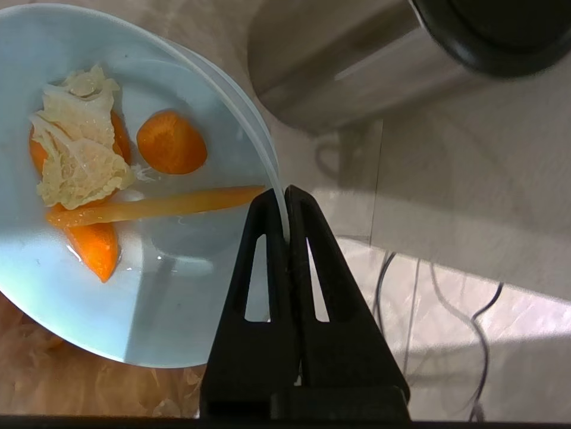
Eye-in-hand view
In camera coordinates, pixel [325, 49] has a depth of 39.1 cm.
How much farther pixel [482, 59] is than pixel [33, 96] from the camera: 16.7 cm.
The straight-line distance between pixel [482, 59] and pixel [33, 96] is 30.2 cm.
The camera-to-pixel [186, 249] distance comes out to 16.8 cm.
